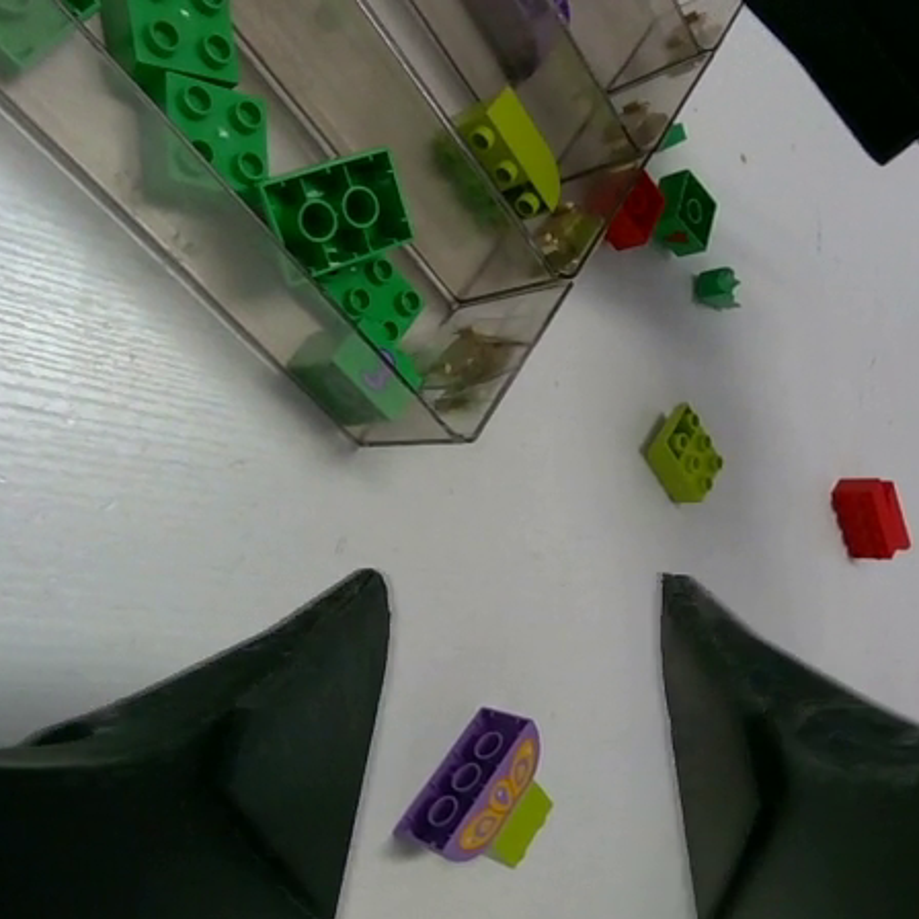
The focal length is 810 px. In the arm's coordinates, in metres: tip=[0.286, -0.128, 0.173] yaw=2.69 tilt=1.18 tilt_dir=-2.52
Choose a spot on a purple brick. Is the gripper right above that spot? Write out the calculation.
Purple brick: at (472, 790)
Going straight down, the gripper lands at: (159, 572)
Error right in the image ≈ 0.116 m
Error up in the image ≈ -0.090 m
Image right, in the arm's axes = (cos(yaw), sin(yaw)) = (cos(2.69), sin(2.69)) = (-0.900, 0.436)
Image up, in the arm's axes = (-sin(yaw), cos(yaw)) = (-0.436, -0.900)
Move = error right · image right + error up · image up = 0.116 · (-0.900, 0.436) + (-0.090) · (-0.436, -0.900) = (-0.065, 0.132) m
New position = tip + move = (0.286, -0.128) + (-0.065, 0.132) = (0.221, 0.004) m
Distance to move = √((-0.065)² + 0.132²) = 0.147 m
Lined up (within 0.02 m)? 0.147 ≥ 0.02, so no
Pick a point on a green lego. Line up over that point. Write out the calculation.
Green lego: at (682, 456)
Going straight down, the gripper lands at: (159, 572)
Error right in the image ≈ 0.260 m
Error up in the image ≈ 0.057 m
Image right, in the arm's axes = (cos(yaw), sin(yaw)) = (cos(2.69), sin(2.69)) = (-0.900, 0.436)
Image up, in the arm's axes = (-sin(yaw), cos(yaw)) = (-0.436, -0.900)
Move = error right · image right + error up · image up = 0.260 · (-0.900, 0.436) + 0.057 · (-0.436, -0.900) = (-0.259, 0.062) m
New position = tip + move = (0.286, -0.128) + (-0.259, 0.062) = (0.027, -0.066) m
Distance to move = √((-0.259)² + 0.062²) = 0.266 m
Lined up before moving (within 0.02 m)? 0.266 ≥ 0.02, so no
